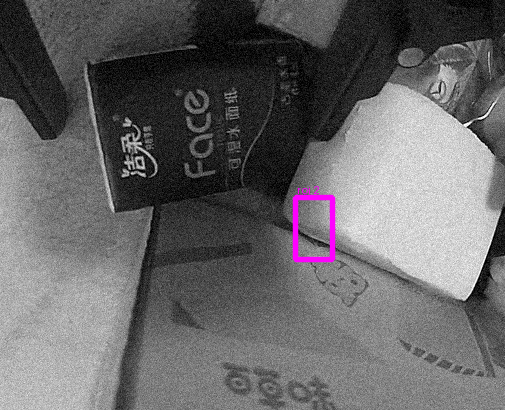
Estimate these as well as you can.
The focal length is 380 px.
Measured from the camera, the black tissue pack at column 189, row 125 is 10.3 cm away.
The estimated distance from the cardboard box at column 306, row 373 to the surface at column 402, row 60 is 7.1 cm.
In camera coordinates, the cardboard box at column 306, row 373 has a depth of 7.4 cm.
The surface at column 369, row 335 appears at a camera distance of 9.8 cm.
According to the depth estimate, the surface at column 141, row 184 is 10.5 cm from the camera.
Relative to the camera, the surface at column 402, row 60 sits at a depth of 7.8 cm.
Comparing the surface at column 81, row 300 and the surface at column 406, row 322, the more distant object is the surface at column 81, row 300.
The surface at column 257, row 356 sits 7.3 cm from the camera.
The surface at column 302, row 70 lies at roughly 10.8 cm from the camera.
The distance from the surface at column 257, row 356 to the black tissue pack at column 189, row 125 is 6.3 cm.
